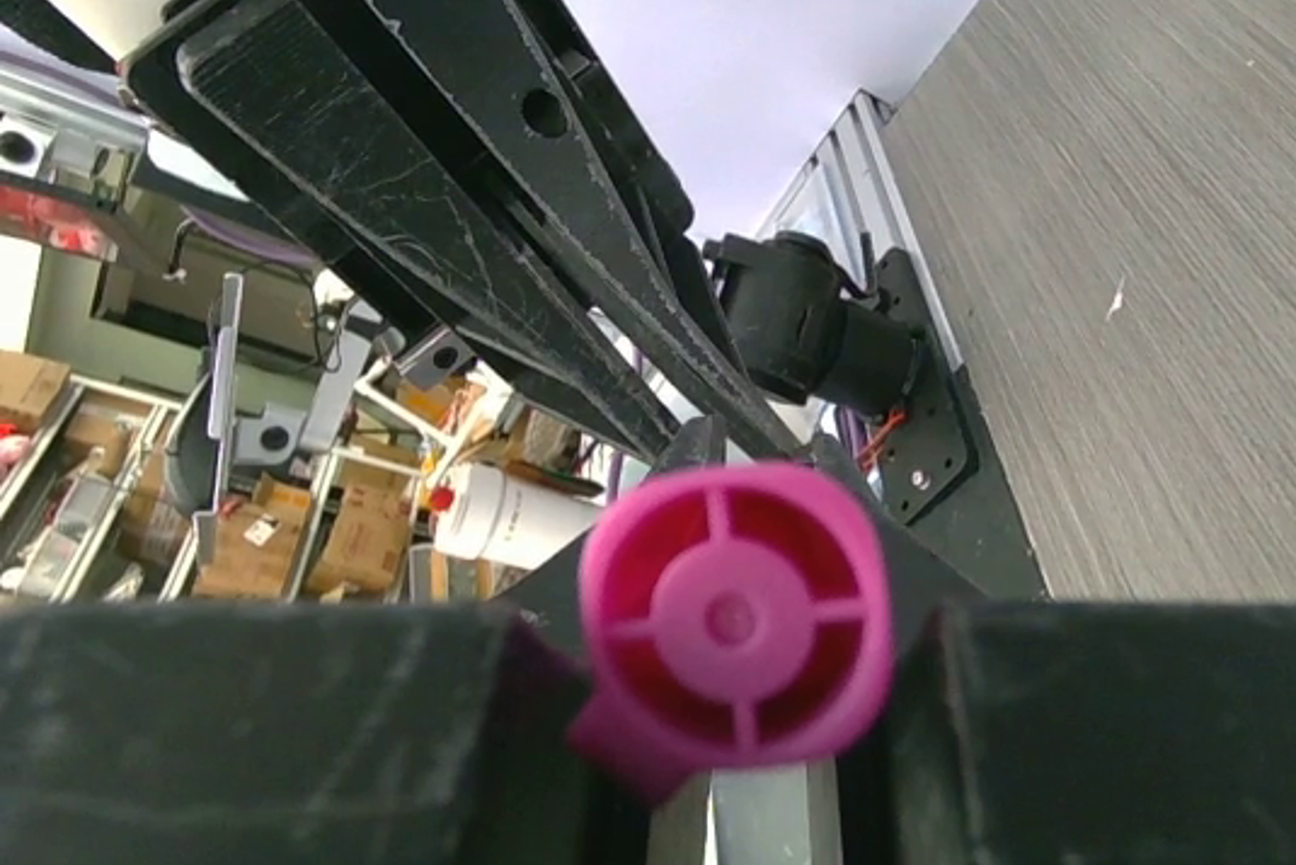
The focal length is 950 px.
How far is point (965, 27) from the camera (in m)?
0.693
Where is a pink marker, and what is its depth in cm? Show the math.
Position in the image: (735, 582)
Edge pixels: (703, 471), (742, 767)
Apparent span = sqrt((742 - 703)^2 + (767 - 471)^2) = 299 px
Actual span: about 1.6 cm
Distance = focal length * actual span / apparent span = 950 * 1.6 / 299 = 5.1 cm
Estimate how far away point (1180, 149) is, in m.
0.463
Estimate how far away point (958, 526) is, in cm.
50.8
